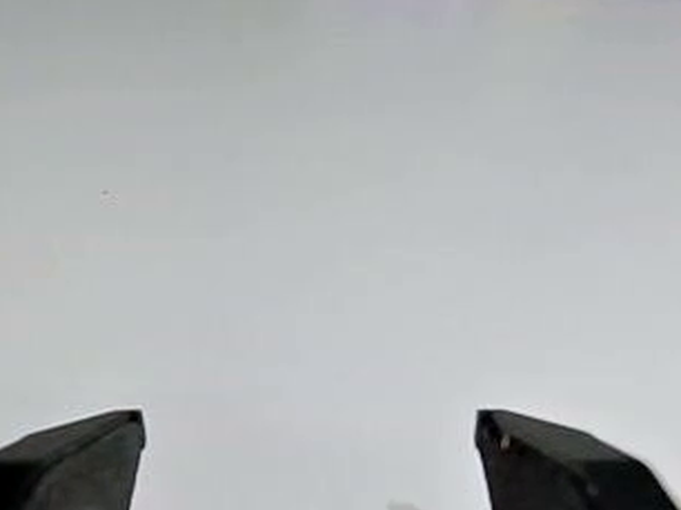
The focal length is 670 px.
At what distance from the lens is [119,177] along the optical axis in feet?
0.685

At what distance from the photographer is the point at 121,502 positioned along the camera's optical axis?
3.61 inches

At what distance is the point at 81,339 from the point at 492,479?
9.2cm

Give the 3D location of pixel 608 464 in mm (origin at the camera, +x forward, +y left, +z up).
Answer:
(70, -29, -22)

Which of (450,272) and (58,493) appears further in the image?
(450,272)

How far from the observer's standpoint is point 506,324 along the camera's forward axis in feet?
0.514

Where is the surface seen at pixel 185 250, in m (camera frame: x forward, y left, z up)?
(0.175, 0.039, 0.001)

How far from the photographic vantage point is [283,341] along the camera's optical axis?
0.479ft

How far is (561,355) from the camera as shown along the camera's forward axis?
0.147 m

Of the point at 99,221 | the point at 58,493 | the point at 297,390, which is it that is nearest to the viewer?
the point at 58,493

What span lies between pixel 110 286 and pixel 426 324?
0.243ft

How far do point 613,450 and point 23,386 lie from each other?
0.353 ft

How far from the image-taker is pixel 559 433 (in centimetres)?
8.8

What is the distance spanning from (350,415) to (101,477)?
5.4 cm

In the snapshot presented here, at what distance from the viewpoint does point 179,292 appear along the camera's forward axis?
0.523 feet

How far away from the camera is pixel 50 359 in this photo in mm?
136

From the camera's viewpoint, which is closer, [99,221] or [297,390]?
[297,390]

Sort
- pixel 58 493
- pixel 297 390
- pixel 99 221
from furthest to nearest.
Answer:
pixel 99 221 > pixel 297 390 > pixel 58 493

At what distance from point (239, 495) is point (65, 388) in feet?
0.145

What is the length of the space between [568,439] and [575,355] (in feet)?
0.219

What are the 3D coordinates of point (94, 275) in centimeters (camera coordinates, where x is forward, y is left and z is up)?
(16.3, 5.9, -0.5)

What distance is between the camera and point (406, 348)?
0.480 ft
